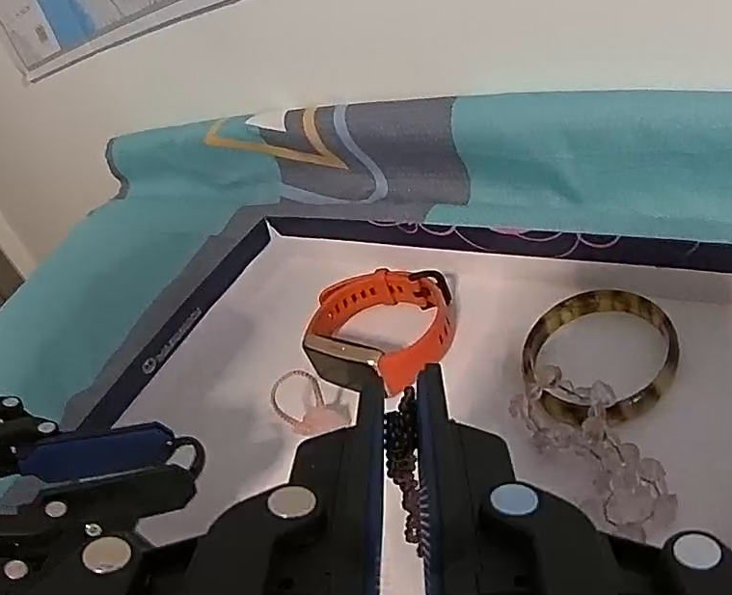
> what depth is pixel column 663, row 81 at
~25.5cm
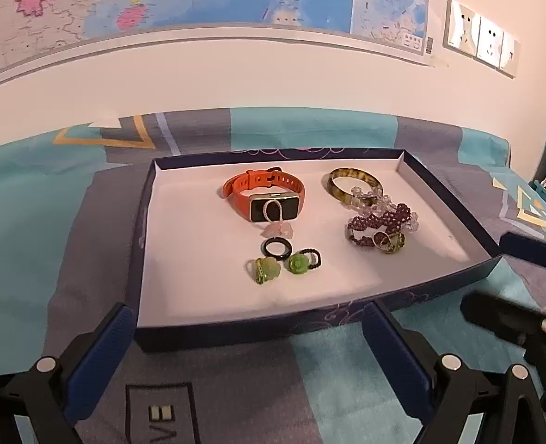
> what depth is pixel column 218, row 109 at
~33.5cm
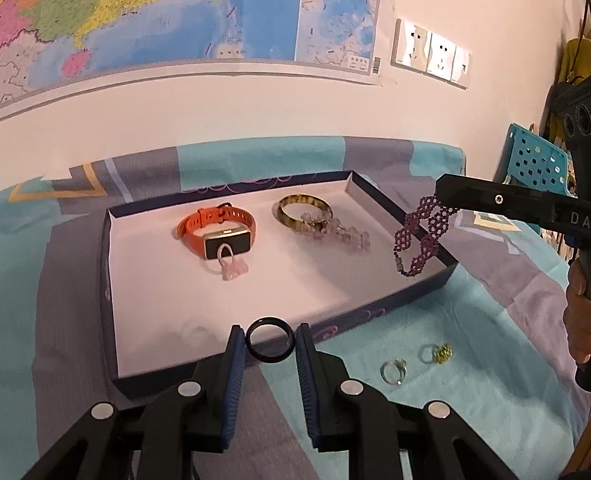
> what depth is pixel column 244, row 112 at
~35.7cm
